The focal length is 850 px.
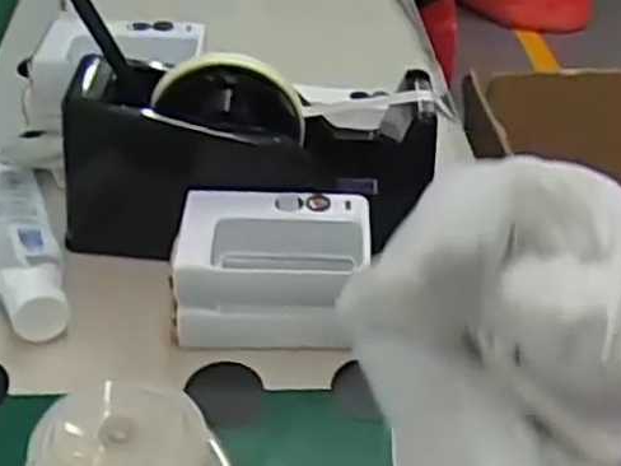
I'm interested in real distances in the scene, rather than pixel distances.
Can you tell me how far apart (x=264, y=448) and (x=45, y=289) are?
0.14 m

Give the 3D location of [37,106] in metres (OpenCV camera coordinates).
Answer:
(-0.166, -0.077, 0.522)

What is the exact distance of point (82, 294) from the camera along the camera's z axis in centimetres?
46.5

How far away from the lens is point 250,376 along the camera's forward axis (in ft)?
1.40

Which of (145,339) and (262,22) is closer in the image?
(145,339)

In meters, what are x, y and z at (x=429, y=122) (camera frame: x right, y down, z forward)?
(0.064, -0.059, 0.456)

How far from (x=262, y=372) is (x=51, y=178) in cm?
20.2

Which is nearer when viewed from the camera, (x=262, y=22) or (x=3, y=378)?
(x=3, y=378)

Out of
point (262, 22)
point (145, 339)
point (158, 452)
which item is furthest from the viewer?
point (262, 22)

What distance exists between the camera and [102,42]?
18.01 inches

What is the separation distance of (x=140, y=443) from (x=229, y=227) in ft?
0.73

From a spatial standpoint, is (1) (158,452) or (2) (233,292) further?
(2) (233,292)

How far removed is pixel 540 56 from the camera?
6.721ft

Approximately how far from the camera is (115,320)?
1.503ft

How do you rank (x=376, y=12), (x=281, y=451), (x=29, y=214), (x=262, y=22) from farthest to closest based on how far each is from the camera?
(x=262, y=22) → (x=376, y=12) → (x=29, y=214) → (x=281, y=451)

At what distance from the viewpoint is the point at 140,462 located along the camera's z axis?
224 mm

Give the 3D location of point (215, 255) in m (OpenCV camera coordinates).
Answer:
(-0.050, 0.012, 0.450)

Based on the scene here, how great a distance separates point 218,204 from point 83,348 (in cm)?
10.2

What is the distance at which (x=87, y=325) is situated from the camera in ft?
1.48

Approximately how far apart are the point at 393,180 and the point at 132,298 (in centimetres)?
16.5

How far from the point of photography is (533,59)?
202.8 cm

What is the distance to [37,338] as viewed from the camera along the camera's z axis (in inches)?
16.82

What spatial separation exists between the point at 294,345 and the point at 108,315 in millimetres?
104
